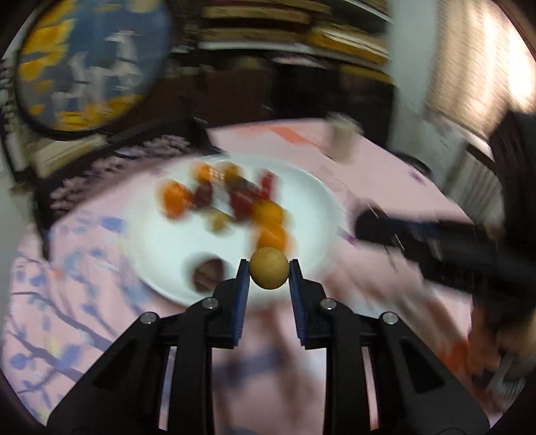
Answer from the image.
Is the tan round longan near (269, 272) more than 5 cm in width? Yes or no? no
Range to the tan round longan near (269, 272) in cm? 11.3 cm
